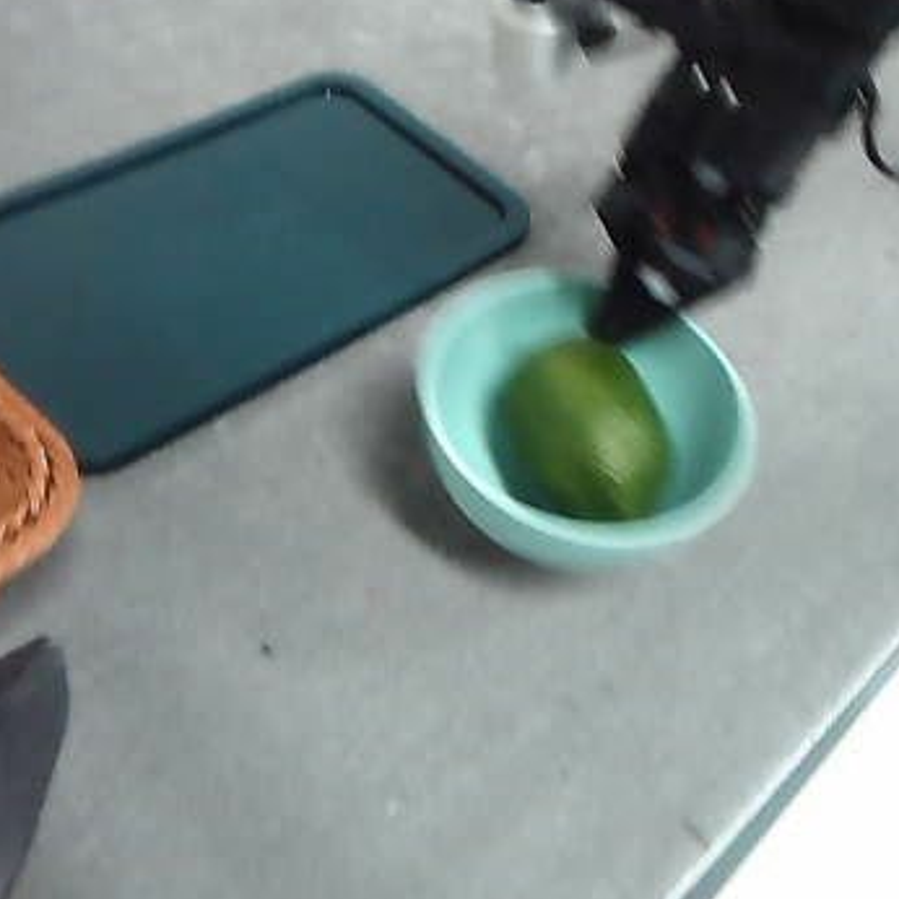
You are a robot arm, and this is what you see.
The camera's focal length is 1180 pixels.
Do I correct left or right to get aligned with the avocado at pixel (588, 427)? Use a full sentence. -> To line up with the avocado at pixel (588, 427), the gripper must shift right.
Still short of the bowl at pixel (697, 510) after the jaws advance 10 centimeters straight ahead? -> yes
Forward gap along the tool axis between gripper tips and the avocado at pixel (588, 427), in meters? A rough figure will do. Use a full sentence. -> Along the gripper's pointing direction, the avocado at pixel (588, 427) lies ahead of the fingertips by 0.31 meters.
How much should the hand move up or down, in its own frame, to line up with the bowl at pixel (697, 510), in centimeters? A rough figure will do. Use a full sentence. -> In the tool frame, the vertical correction needed to align with the bowl at pixel (697, 510) is 12 centimeters down.
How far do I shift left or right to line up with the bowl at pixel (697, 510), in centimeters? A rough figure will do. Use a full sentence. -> Measured sideways from the fingers, the position of the bowl at pixel (697, 510) is 7 centimeters to the right.
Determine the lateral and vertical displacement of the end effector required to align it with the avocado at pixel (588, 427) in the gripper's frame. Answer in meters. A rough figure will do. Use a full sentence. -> In the gripper's own frame, pointing the fingers straight at the avocado at pixel (588, 427) calls for a shift of 0.03 meters to the right and 0.10 meters down.
